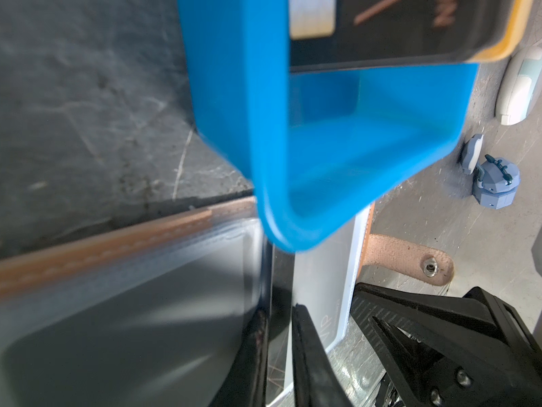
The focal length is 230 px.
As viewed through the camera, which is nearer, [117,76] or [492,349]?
[117,76]

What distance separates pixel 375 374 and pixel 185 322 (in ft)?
1.019

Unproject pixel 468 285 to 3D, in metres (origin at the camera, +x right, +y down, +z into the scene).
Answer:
(0.501, 0.193, 0.558)

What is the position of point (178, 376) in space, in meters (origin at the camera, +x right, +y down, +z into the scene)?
(-0.029, 0.051, 0.075)

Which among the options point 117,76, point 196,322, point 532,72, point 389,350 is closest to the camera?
point 117,76

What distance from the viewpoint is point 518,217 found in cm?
47.5

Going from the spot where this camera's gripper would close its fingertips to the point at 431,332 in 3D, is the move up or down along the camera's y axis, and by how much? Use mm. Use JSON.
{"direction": "down", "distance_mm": 20}

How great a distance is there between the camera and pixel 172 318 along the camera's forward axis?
0.223ft

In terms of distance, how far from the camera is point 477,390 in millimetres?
113

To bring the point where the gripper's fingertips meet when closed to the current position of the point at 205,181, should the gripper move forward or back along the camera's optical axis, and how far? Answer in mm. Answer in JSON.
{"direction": "back", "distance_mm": 29}

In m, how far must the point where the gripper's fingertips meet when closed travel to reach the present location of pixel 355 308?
0.076

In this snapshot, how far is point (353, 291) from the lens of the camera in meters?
0.151

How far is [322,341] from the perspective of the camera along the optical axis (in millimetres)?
132

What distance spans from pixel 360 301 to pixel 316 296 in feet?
0.170

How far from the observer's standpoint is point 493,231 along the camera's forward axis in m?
0.511

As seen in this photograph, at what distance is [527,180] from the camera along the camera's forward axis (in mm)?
459

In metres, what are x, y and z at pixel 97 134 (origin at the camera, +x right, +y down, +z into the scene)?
(-0.036, -0.014, 0.049)

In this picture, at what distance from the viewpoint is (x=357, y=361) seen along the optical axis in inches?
8.62

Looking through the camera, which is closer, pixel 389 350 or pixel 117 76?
pixel 117 76

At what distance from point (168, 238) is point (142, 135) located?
0.98 inches

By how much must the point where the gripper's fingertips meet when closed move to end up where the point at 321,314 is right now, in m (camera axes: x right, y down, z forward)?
(0.023, 0.008, 0.026)

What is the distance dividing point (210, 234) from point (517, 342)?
0.565 ft

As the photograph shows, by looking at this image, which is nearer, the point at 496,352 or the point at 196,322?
the point at 196,322

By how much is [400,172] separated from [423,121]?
43mm

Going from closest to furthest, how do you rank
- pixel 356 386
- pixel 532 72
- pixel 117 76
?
1. pixel 117 76
2. pixel 356 386
3. pixel 532 72

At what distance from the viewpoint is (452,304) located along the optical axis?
138mm

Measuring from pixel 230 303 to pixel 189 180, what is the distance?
41mm
